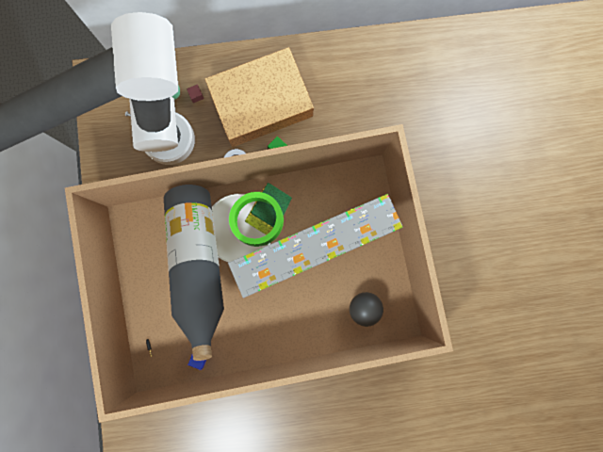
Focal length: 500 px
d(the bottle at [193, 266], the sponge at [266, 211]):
171 mm.
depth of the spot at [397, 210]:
1014 mm.
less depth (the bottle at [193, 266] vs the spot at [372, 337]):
The bottle at [193, 266].
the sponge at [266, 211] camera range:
930 mm.
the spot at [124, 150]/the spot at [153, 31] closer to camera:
The spot at [153, 31].
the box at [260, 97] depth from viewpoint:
1009 mm.
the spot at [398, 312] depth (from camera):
1017 mm.
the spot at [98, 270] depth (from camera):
922 mm.
